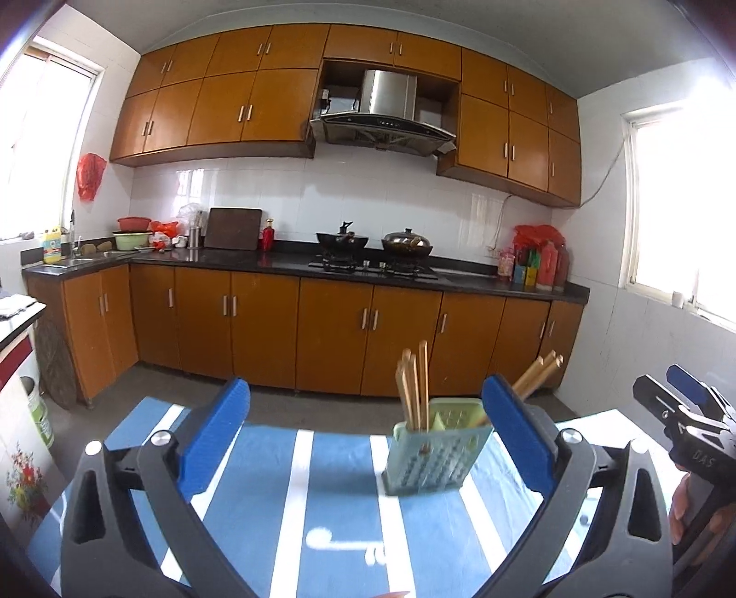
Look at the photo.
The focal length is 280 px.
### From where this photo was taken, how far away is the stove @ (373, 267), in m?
Maybe 1.595m.

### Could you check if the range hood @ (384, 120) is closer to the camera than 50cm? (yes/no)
no

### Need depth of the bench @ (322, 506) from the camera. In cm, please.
Somewhere near 30.7cm.

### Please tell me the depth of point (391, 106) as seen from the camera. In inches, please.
Somewhere near 56.5in.

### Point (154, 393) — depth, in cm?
I'd estimate 124.6cm.

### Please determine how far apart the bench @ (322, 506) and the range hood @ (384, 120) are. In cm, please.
Roughly 163.7cm.

